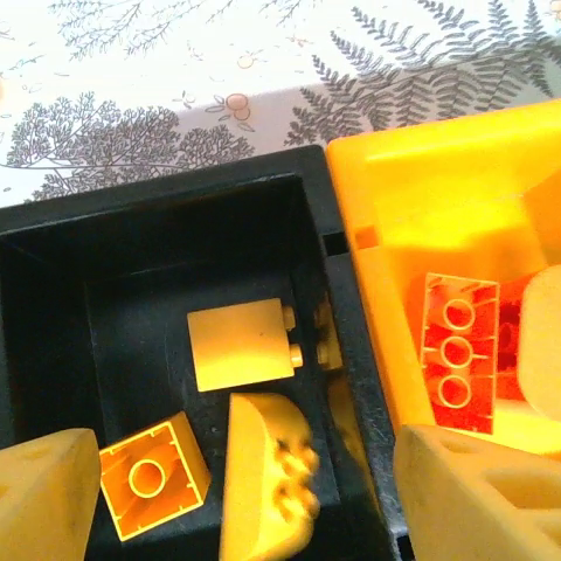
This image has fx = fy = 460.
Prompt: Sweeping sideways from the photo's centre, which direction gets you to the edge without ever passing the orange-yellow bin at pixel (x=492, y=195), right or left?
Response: Left

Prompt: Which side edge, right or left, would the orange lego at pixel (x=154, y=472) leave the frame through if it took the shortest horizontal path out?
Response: Left

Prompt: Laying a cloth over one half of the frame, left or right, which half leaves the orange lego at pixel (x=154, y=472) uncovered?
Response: Right

